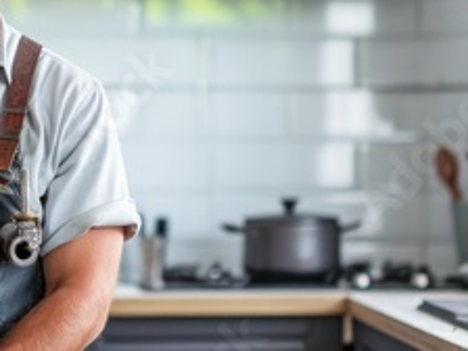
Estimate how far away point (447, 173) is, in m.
3.904
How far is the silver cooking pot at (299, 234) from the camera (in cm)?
365.2
